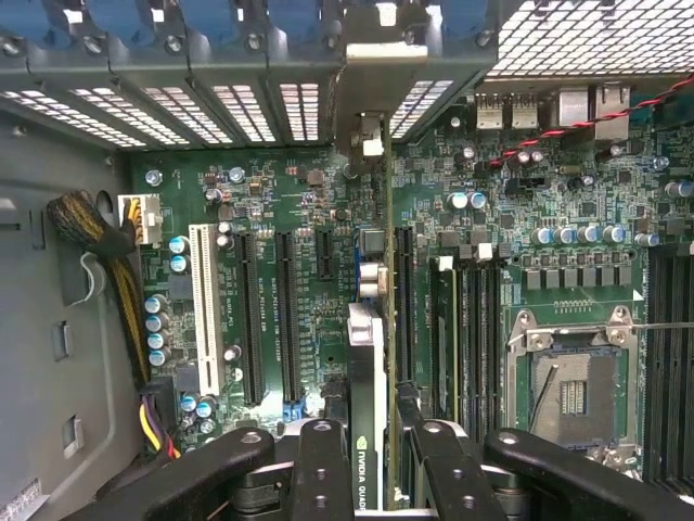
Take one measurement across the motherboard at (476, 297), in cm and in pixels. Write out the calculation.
Actual size ≈ 28.5 cm
Endpoints: (146, 297), (677, 297)
Size in the image = 677 − 146 = 531 px
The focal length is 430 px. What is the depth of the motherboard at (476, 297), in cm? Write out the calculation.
Distance from the camera = focal length × actual size ÷ size in the image = 430 × 28.5 ÷ 531 = 23.1 cm
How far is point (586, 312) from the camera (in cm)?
23.6
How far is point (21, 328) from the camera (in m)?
0.14
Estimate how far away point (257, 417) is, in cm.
22.9
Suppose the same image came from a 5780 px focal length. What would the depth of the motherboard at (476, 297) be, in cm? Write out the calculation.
Distance from the camera = focal length × actual size ÷ size in the image = 5780 × 28.5 ÷ 531 = 310.2 cm
